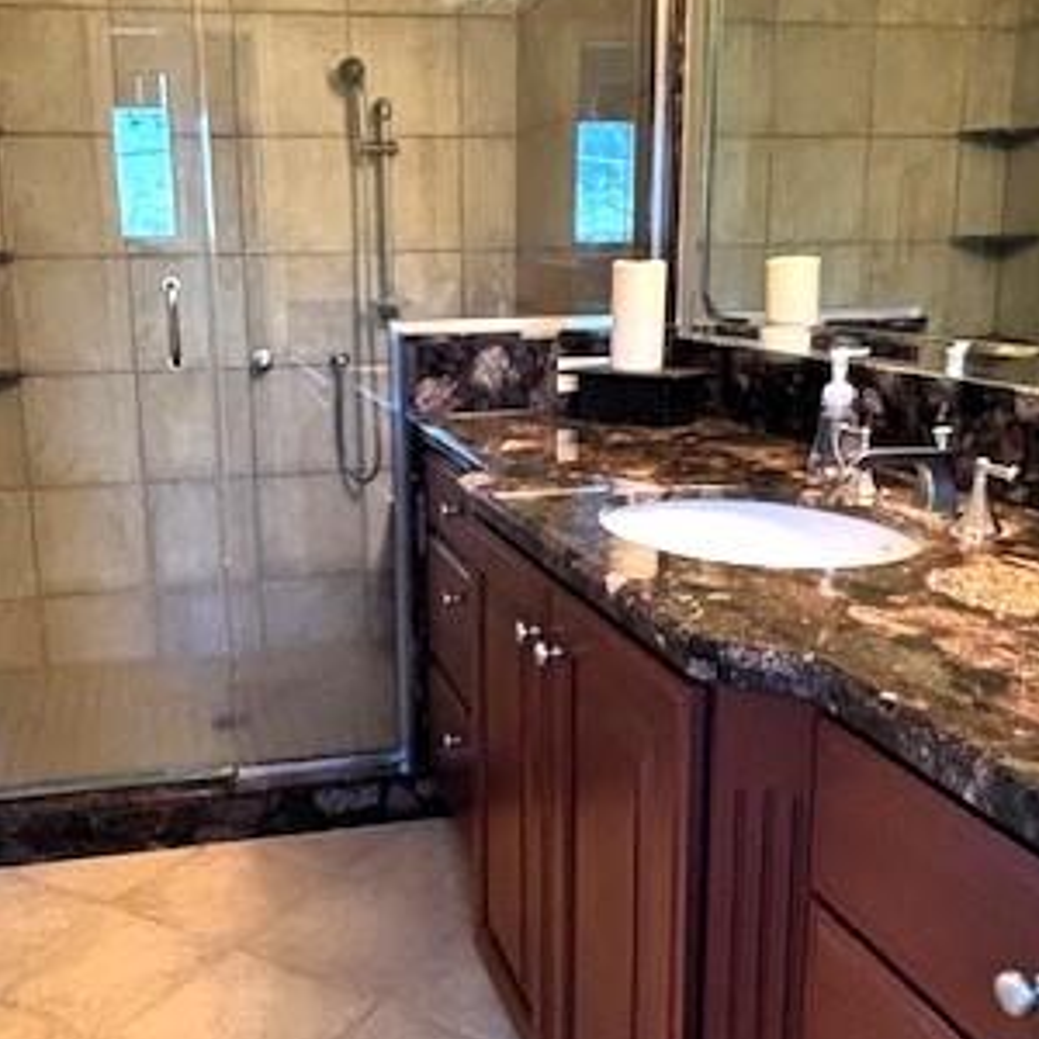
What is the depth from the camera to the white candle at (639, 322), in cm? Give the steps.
Opposite edges: (639, 258), (638, 373)
Physical size across the view: about 22.1 cm
Apparent size = sqrt((639 - 638)^2 + (373 - 258)^2) = 115 px
Focal length: about 1230 px
Depth = focal length * physical size / apparent size = 1230 * 22.1 / 115 = 236.4 cm
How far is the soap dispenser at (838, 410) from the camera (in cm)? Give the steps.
Opposite edges: (849, 348), (830, 476)
Physical size across the view: about 18.6 cm
Apparent size = sqrt((849 - 830)^2 + (476 - 348)^2) = 129 px
Depth = focal length * physical size / apparent size = 1230 * 18.6 / 129 = 177.3 cm
